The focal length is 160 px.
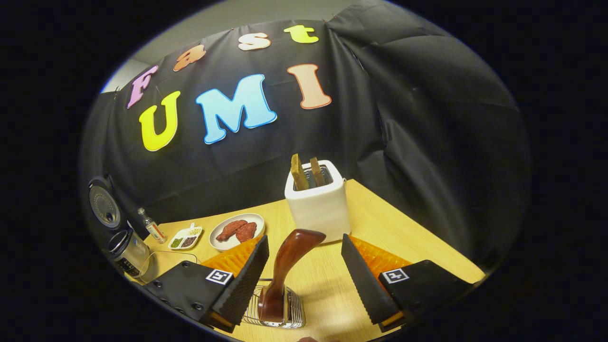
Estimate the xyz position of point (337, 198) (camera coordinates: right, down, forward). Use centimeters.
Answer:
(6.1, 5.2, 28.4)

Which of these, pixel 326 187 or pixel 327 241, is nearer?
pixel 326 187

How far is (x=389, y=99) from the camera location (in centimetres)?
60.4

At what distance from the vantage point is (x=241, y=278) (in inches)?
2.58

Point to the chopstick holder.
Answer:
[294,311]

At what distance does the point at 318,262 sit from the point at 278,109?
0.675m

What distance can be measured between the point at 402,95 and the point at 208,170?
3.310 ft

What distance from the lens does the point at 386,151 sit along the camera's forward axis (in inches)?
27.33

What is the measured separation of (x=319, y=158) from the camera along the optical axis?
0.728 m

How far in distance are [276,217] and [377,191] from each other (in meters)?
0.540

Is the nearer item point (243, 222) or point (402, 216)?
point (402, 216)

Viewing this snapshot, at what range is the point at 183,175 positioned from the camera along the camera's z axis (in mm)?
566

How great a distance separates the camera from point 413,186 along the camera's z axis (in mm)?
584

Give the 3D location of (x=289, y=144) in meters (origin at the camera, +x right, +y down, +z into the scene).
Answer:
(-0.076, -0.156, 0.677)

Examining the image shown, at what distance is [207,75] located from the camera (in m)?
0.485

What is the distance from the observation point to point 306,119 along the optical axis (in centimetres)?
67.3

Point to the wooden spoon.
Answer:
[285, 270]

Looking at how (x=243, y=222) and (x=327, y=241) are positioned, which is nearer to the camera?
(x=327, y=241)

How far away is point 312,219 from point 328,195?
6.7 cm
